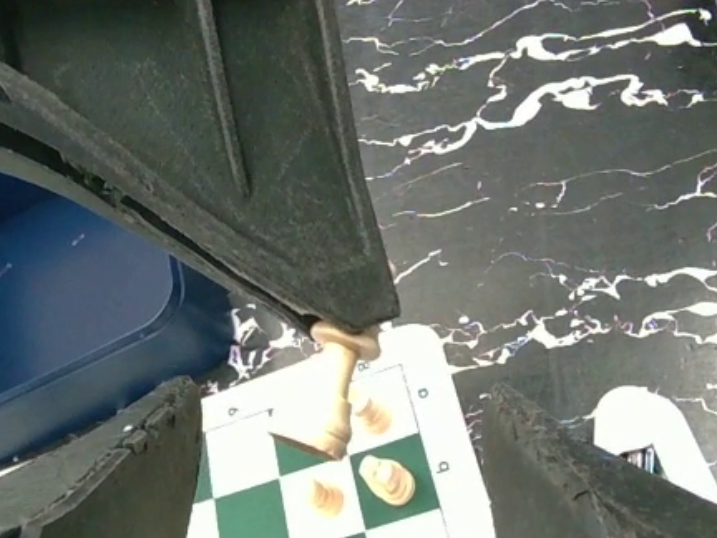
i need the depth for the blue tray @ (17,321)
18.1 inches.
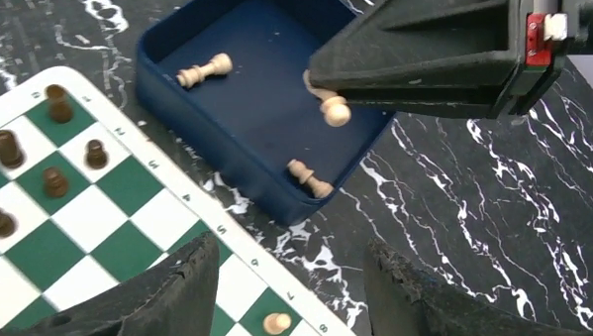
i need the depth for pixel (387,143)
16.9 inches.
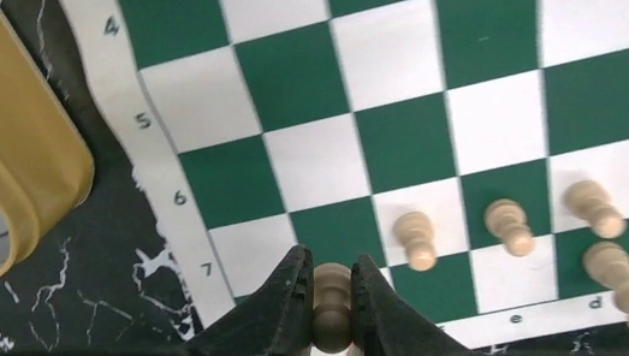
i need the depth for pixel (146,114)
8.3 inches.
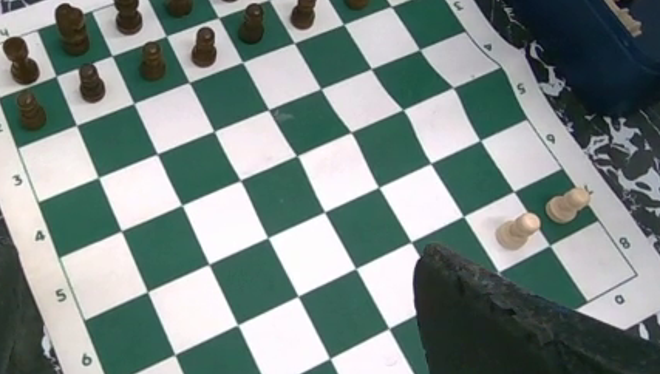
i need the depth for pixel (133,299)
13.8 inches.
